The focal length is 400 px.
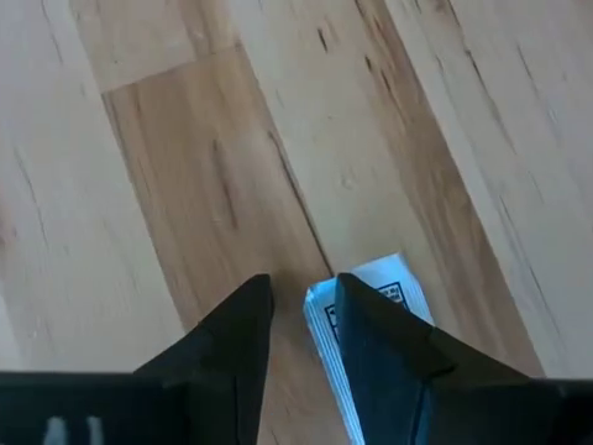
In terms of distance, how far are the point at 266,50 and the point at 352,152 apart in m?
0.035

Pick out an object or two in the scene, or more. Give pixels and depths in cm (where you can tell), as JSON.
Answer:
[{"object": "counter", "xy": [61, 186], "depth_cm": 9.7}, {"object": "packet", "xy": [379, 273]}]

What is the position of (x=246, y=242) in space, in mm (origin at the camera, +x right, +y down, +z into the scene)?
(-13, 5, 101)

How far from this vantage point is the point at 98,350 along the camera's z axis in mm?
96

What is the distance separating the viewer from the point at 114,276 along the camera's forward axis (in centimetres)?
9.7

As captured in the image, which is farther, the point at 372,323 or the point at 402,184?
the point at 402,184

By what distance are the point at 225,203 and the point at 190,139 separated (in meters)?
0.019

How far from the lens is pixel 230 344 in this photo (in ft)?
0.216

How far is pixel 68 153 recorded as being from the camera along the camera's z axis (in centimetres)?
9.8

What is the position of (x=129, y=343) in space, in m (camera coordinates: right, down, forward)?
(-0.042, 0.030, 0.096)

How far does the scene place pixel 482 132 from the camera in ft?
0.349

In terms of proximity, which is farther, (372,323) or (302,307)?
(302,307)

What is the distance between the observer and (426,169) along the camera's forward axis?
0.105 m

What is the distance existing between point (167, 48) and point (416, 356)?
92 millimetres

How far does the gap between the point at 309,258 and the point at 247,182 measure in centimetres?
2.5

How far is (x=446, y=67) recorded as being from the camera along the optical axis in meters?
0.107

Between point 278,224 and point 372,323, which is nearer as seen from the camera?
point 372,323

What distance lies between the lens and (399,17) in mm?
108
